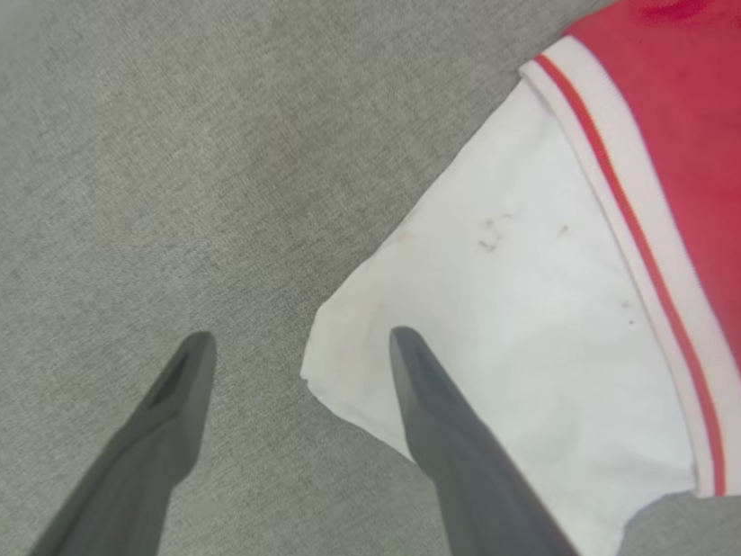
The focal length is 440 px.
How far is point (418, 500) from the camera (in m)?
0.159
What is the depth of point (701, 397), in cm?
14.5
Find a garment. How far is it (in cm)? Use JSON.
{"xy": [495, 271], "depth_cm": 15.1}
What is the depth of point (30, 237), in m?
0.173
